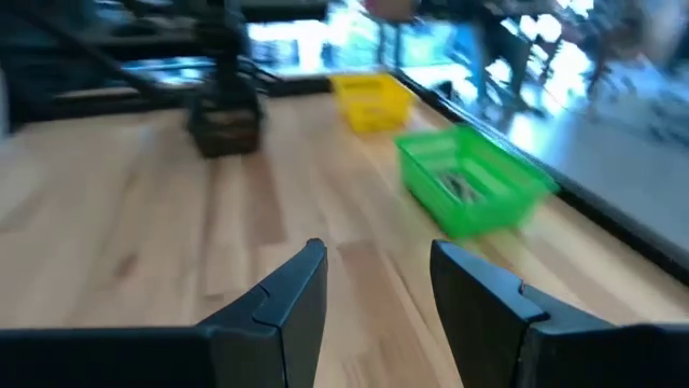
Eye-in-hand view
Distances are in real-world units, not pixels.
How long would a straight line from pixel x=478, y=80 to pixel x=553, y=300 be? Tell me briefly.
Roughly 3334mm in a straight line.
Are the camera and pixel x=360, y=23 more than 1000mm apart?
yes
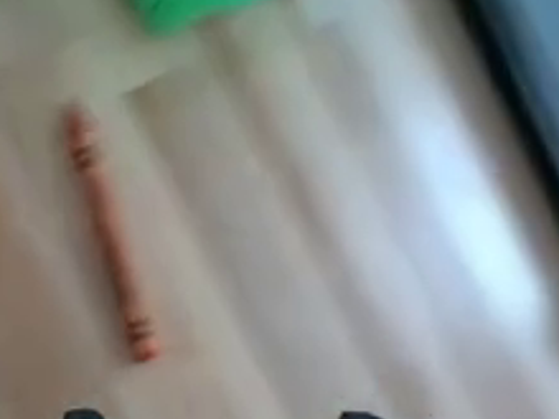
How long would a straight line from pixel x=212, y=176 to pixel x=384, y=153 be? Tell me briefly.
Roughly 88mm in a straight line.
Are the camera and pixel x=481, y=105 more than 700mm apart?
no
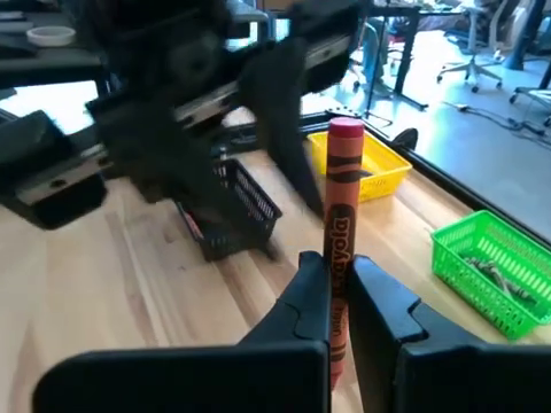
How long would a straight line from pixel x=494, y=121 to pixel x=463, y=271 be? Tell me briefly.
Roughly 3214mm in a straight line.
Are the camera and pixel x=437, y=123 more than 2000mm apart?
yes
